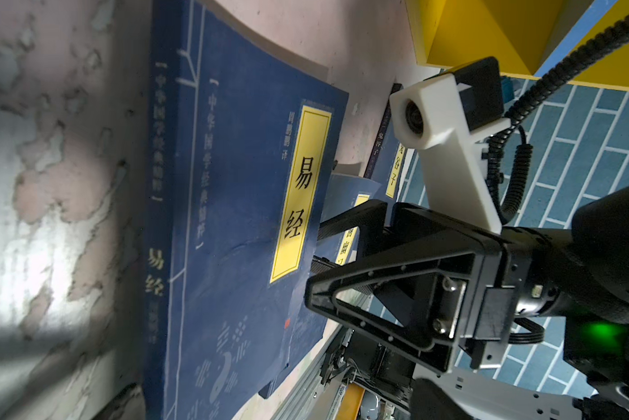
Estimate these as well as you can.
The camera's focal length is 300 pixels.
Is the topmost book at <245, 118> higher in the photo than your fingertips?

yes

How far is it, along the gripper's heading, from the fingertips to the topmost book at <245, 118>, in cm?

3.9 centimetres

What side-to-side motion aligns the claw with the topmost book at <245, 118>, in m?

0.011 metres to the left

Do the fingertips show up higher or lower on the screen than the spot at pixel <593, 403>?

higher

